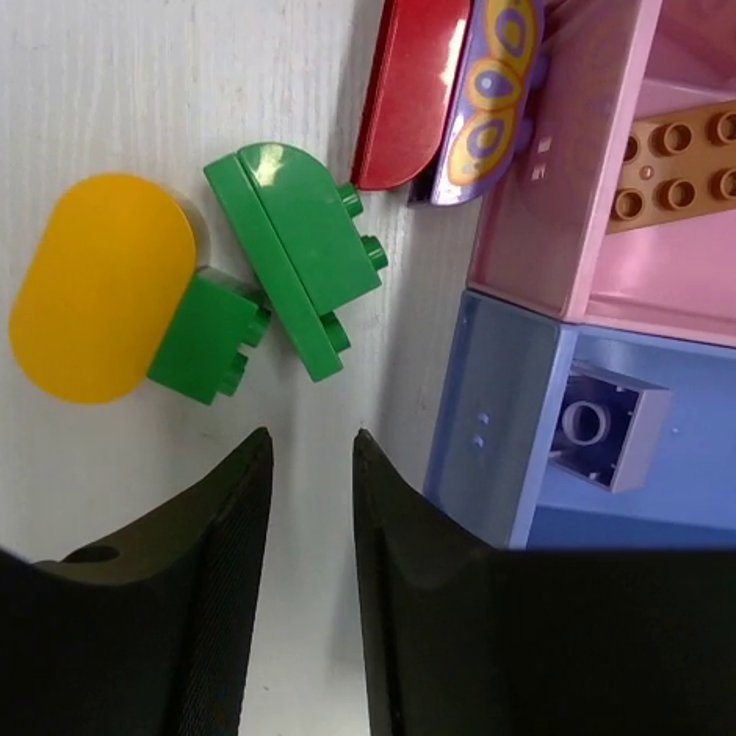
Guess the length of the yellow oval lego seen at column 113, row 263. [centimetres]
6.2 centimetres

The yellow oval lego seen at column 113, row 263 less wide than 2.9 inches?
Yes

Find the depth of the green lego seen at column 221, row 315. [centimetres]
16.4 centimetres

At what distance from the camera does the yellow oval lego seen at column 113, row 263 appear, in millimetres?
158 millimetres

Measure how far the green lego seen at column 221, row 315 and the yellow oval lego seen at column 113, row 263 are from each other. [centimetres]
3.1 centimetres

